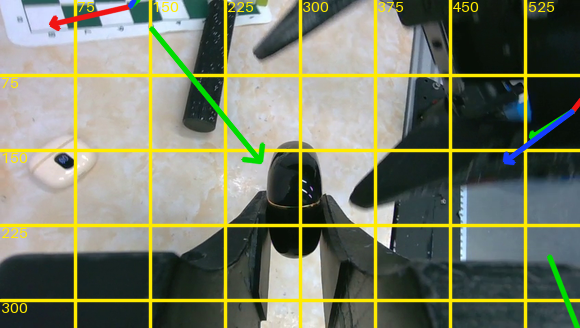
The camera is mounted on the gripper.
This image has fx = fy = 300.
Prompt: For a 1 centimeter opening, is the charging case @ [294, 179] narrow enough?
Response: no

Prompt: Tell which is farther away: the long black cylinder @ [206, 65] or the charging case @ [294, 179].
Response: the long black cylinder

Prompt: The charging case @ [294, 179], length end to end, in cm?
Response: 5.0 centimeters

